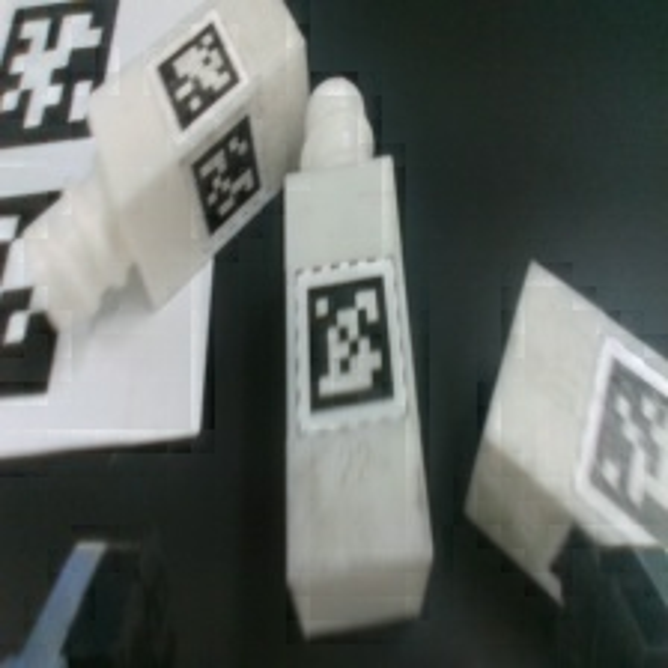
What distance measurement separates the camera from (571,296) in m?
0.12

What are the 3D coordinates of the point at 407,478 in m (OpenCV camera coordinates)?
(0.015, 0.018, 0.102)

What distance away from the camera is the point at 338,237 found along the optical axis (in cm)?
12.4

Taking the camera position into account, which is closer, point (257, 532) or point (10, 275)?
point (257, 532)

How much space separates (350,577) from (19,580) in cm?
9.8

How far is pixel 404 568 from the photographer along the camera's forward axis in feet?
0.33

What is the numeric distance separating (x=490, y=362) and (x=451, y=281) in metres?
0.02

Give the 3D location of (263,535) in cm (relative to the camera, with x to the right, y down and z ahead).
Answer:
(-2.1, 3.3, 13.2)

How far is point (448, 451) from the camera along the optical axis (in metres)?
0.14

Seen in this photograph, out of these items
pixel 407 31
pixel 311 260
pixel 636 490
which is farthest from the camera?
pixel 407 31

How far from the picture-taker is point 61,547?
0.13 m

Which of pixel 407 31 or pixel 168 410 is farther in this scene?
pixel 407 31

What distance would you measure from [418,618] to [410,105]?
0.351 feet

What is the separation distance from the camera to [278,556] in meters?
0.13

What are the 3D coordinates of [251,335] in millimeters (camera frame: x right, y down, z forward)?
(-28, 1, 152)

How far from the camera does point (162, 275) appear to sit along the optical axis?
152 millimetres

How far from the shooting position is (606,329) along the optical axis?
0.370 ft

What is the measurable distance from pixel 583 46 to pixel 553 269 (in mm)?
65

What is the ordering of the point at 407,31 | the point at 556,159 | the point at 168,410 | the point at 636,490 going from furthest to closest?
the point at 407,31 → the point at 556,159 → the point at 168,410 → the point at 636,490

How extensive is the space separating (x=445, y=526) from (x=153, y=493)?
8.4 cm

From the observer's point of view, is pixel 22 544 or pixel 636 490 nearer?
pixel 636 490

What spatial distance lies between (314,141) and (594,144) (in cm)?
10.2

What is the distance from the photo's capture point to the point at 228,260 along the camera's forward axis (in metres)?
0.16
